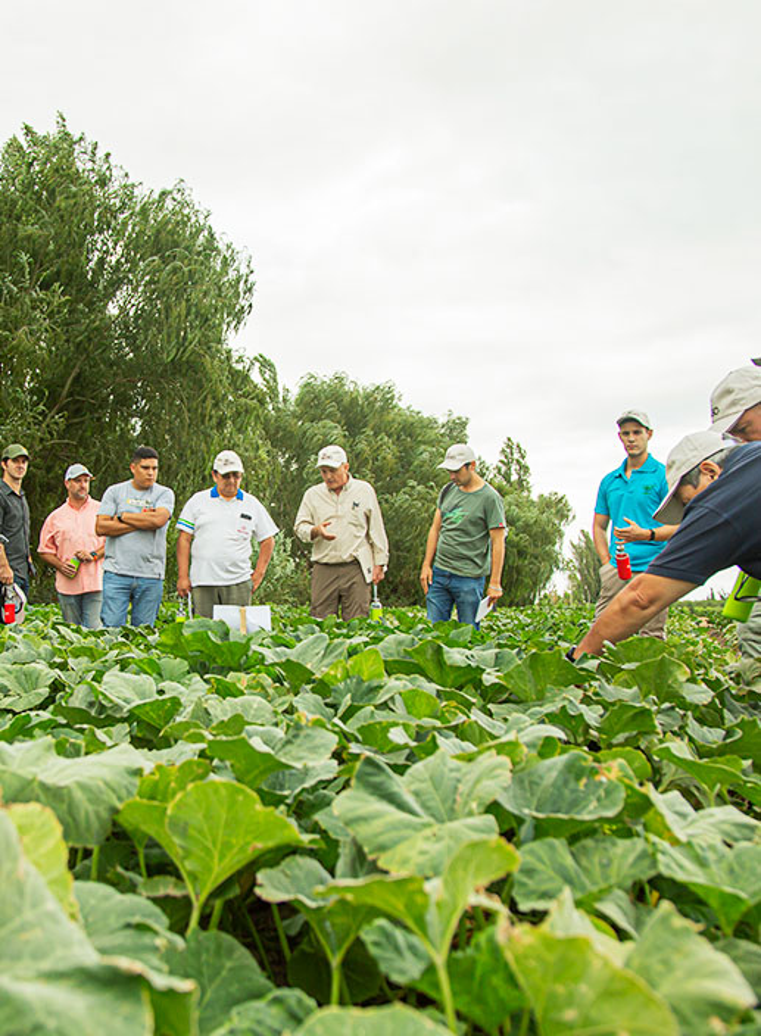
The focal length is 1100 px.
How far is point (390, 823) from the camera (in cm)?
219.9
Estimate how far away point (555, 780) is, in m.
2.286
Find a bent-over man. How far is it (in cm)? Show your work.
Position in the image: (696, 537)
Edge pixels: (599, 652), (752, 443)
Apparent size = sqrt((752 - 599)^2 + (652 - 443)^2) = 259 px
True size: about 76.7 cm
Distance from the camera = focal length * true size / apparent size = 1100 * 76.7 / 259 = 325.8 cm
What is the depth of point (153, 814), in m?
2.198
